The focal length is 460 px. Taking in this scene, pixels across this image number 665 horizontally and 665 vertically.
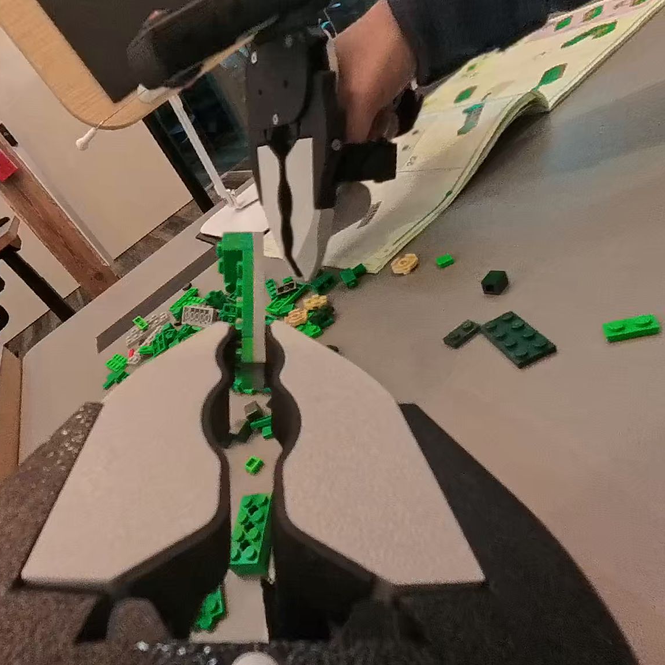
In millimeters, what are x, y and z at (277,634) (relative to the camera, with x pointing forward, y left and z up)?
(157, 20, -107)

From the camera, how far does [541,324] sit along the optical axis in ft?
0.745

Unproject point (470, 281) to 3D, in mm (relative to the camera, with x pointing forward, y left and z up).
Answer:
(273, -71, 26)

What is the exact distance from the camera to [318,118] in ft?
0.888

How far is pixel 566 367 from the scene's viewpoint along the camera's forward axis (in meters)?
0.205

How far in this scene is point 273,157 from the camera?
315 millimetres

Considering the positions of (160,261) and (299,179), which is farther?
(160,261)

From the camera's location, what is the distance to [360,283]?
32.1cm

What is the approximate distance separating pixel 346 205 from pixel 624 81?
0.707 feet

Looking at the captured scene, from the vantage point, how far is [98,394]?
1.205 ft

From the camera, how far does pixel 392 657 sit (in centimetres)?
5.2

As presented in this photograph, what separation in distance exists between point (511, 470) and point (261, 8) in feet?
0.841

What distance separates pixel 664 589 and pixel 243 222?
1.543 feet

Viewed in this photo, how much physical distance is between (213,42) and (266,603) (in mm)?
267

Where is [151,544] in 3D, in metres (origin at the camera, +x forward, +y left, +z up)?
(0.062, 0.026, -0.031)

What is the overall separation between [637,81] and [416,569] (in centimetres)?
40.3

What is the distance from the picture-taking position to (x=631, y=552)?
146 millimetres

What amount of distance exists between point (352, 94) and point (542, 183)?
0.129 metres

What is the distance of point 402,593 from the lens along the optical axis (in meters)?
0.063
